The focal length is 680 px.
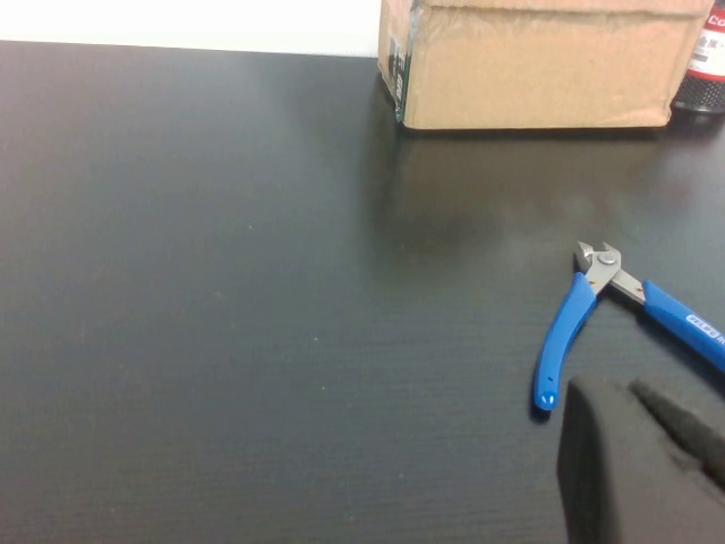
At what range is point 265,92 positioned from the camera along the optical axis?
20.44 inches

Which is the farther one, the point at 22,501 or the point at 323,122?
the point at 323,122

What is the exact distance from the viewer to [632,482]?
78mm

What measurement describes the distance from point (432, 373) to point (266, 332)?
0.077 metres

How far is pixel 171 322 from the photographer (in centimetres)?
31.5

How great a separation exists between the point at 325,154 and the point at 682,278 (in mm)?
225

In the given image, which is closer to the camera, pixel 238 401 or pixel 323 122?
pixel 238 401

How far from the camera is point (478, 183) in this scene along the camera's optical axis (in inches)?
16.83

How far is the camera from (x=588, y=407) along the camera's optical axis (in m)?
0.100

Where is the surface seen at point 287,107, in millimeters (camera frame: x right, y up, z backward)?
(-52, 127, -501)

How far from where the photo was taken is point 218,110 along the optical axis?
491 mm

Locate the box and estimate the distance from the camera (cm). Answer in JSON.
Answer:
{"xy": [543, 67], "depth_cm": 45.5}

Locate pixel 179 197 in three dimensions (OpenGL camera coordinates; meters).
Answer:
(-0.104, 0.048, -0.398)

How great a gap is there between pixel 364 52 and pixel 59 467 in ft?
1.505

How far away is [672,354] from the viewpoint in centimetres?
31.8

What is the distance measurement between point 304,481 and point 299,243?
0.490 ft

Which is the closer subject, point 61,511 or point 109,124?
point 61,511

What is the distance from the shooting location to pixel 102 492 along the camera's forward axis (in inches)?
9.69
